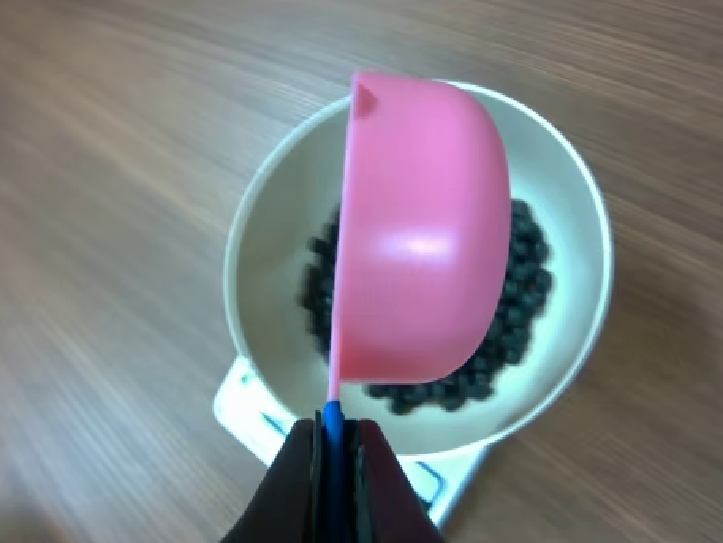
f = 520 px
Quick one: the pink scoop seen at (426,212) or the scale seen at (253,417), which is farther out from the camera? scale
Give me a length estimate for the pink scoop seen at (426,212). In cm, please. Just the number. 5.9
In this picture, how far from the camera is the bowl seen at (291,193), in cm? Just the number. 27.1
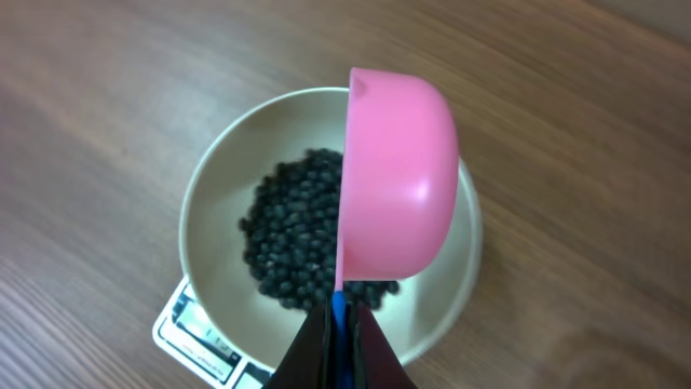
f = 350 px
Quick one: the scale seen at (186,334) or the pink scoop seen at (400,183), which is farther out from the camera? scale
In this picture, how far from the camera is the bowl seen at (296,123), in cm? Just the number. 23.5
